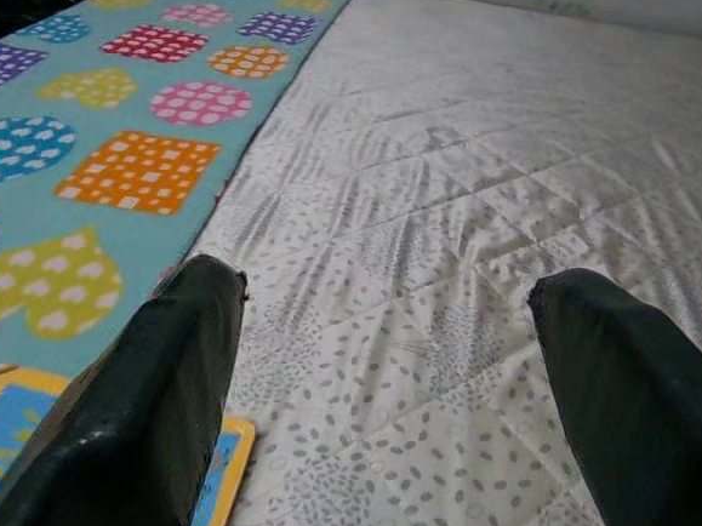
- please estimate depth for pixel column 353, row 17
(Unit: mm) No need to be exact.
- The scene depth at pixel column 353, row 17 is 1005 mm.
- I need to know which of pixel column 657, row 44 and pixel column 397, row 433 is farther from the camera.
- Of pixel column 657, row 44 and pixel column 397, row 433, the camera is farther from pixel column 657, row 44.
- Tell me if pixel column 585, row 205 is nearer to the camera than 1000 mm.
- Yes
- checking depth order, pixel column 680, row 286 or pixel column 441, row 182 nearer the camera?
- Looking at pixel column 680, row 286 and pixel column 441, row 182, the camera sits closer to pixel column 680, row 286.
